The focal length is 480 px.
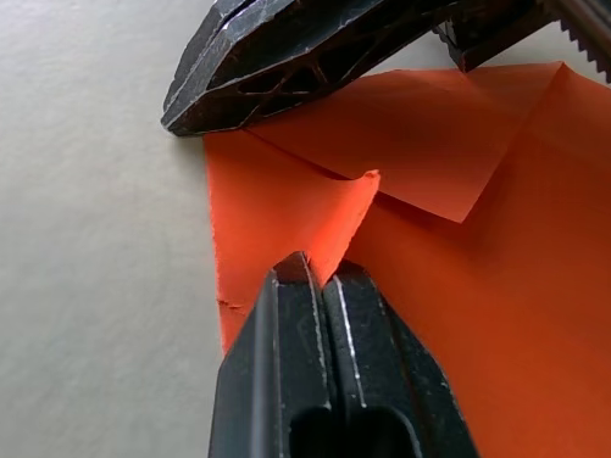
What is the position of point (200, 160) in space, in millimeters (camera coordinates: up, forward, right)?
(16, 113, -25)

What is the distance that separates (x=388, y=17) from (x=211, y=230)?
5.5cm

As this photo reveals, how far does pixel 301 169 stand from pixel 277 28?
3.1 cm

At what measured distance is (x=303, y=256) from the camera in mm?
89

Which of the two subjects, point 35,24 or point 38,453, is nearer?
point 38,453

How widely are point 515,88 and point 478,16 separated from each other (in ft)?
0.091

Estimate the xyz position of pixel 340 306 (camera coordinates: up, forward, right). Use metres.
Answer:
(-0.011, 0.070, 0.005)

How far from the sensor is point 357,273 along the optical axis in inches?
3.08

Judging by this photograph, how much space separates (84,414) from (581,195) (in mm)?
115

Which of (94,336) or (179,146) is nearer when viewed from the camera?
(94,336)

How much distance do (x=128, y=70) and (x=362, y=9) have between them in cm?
6.4

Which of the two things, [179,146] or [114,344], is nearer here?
[114,344]

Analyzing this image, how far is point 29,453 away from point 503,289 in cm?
9.3

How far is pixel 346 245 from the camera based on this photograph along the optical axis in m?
0.090

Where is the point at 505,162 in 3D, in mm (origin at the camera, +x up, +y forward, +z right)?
(16, 117, 47)

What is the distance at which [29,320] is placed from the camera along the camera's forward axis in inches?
3.32

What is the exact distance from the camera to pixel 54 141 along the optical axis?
10.7cm

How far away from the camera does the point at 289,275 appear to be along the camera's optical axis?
76mm

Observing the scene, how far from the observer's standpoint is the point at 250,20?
3.70 inches

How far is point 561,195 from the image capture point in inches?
4.53

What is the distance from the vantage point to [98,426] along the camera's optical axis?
0.251 ft
